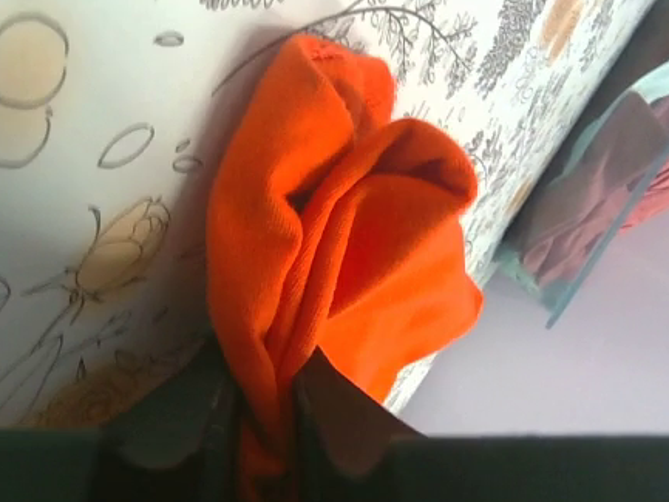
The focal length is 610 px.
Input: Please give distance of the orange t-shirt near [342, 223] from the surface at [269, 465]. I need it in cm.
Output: Approximately 4.4 centimetres.
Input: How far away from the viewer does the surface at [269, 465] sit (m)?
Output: The depth is 0.101 metres.
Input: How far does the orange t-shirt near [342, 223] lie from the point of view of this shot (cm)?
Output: The depth is 10.9 centimetres.
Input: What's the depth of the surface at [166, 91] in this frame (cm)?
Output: 8.3 centimetres, roughly.
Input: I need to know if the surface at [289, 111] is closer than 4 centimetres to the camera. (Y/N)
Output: N
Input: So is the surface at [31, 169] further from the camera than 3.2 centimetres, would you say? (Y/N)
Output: Y
